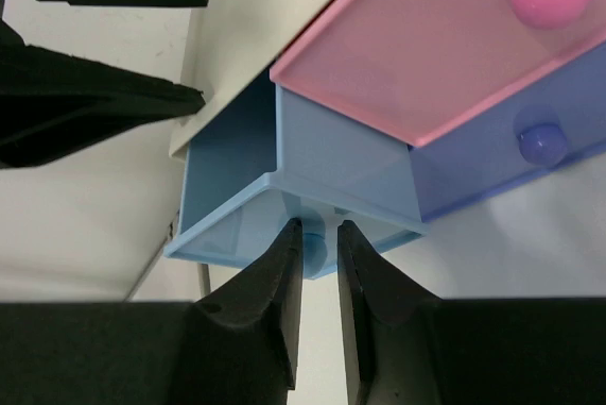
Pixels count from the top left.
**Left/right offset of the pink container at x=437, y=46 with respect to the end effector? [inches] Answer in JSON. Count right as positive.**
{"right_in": 1.5}

